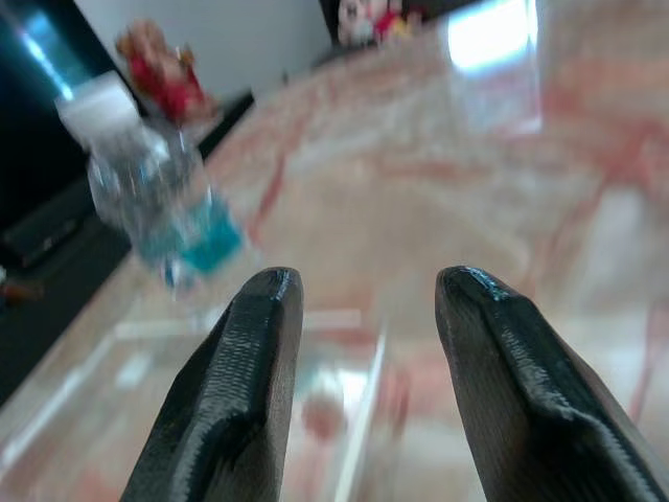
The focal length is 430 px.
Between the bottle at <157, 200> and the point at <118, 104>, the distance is 1.7 inches.
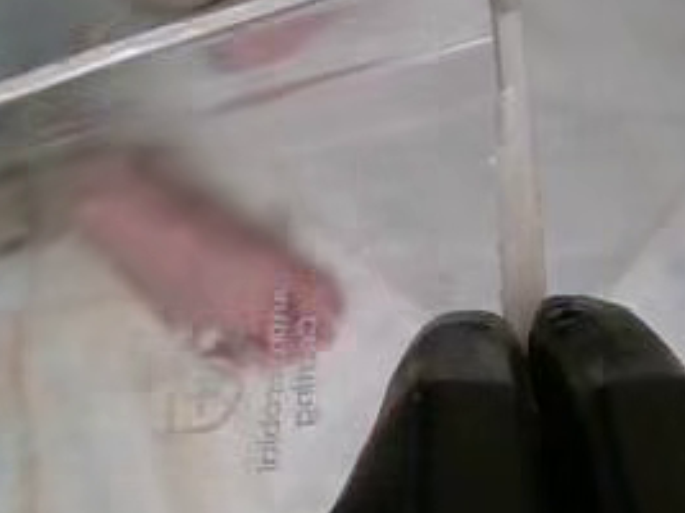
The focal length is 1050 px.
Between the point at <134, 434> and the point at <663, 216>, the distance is 20.5 inches.
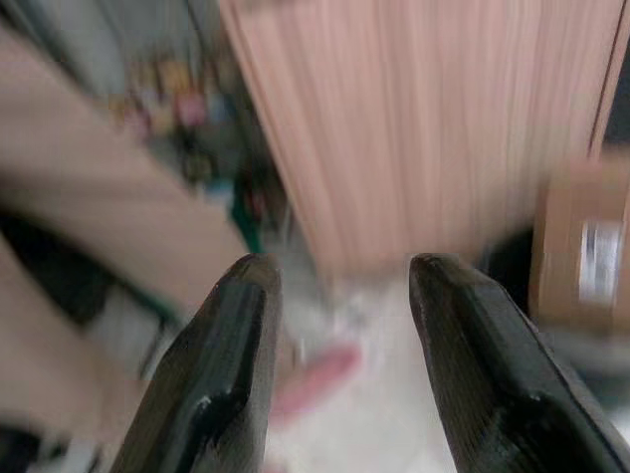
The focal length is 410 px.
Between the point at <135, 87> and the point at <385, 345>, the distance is 36.4 inches.
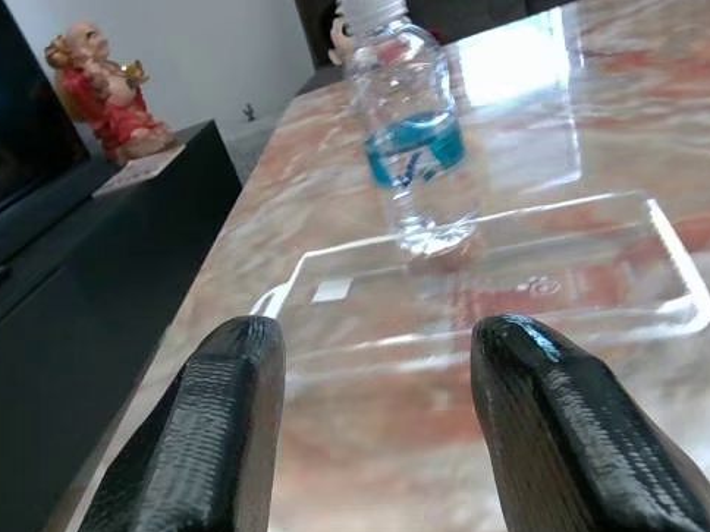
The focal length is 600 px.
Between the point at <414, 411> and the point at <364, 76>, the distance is 6.2 inches.
